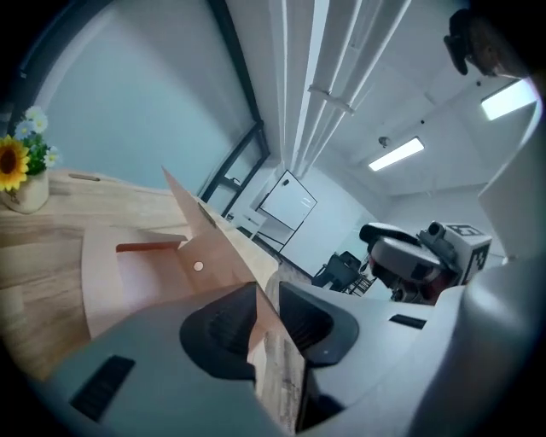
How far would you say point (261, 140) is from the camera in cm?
171.1

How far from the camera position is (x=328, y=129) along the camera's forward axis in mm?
1126

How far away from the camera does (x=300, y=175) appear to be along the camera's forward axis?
10.128ft

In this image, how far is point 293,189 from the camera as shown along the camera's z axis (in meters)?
2.55

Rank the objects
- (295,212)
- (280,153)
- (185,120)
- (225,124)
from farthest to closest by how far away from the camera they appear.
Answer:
(295,212)
(280,153)
(225,124)
(185,120)

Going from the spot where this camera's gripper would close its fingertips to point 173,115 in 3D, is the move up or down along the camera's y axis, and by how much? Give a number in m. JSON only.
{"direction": "up", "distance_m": 0.741}

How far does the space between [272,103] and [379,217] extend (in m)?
4.16

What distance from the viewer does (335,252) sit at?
3.35 meters

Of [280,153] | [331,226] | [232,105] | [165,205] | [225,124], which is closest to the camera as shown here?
[165,205]

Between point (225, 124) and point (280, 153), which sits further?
point (280, 153)

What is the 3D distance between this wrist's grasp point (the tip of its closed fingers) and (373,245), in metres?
0.10

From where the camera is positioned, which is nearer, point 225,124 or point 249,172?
point 225,124

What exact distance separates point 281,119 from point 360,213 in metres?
3.35

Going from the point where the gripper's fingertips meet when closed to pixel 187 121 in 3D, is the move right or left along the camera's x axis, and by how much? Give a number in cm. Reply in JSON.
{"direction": "left", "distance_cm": 62.8}

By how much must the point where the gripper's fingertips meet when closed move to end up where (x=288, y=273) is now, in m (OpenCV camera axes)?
(0.395, 1.217, 2.737)

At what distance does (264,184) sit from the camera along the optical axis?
238.1 centimetres

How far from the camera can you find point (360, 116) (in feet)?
5.49

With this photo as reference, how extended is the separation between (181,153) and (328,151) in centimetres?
359.8

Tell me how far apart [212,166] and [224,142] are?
0.997ft

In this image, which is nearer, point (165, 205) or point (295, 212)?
point (165, 205)

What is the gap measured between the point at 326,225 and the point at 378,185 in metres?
2.07

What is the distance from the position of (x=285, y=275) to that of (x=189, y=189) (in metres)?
2.38

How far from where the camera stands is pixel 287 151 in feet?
7.17

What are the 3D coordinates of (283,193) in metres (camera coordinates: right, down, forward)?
(0.239, -0.512, 2.489)

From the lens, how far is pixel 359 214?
328.2 centimetres

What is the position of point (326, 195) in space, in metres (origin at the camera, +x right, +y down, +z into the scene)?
(1.481, -0.633, 3.282)

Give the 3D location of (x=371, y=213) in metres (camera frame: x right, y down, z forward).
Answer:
(2.992, -0.164, 3.272)
